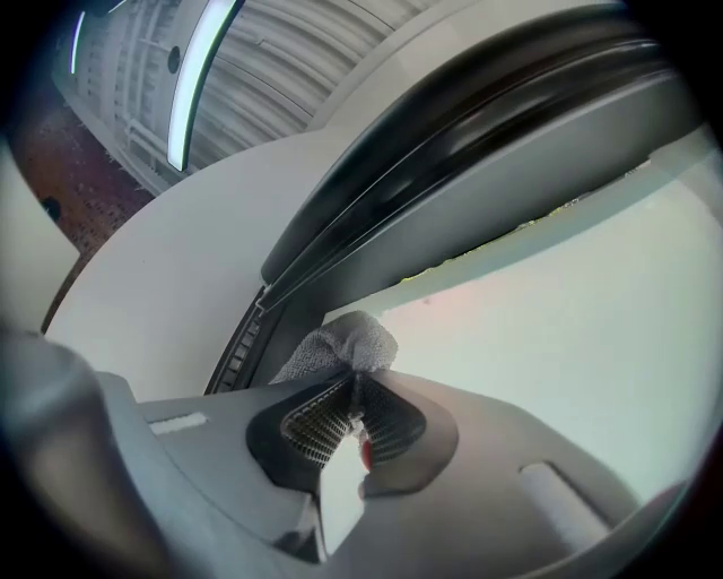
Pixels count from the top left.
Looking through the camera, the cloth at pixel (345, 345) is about 11 centimetres away.
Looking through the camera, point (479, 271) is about 11 centimetres away.
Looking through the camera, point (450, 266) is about 14 centimetres away.
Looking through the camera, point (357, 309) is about 20 centimetres away.
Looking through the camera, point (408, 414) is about 6 centimetres away.
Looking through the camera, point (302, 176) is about 47 centimetres away.
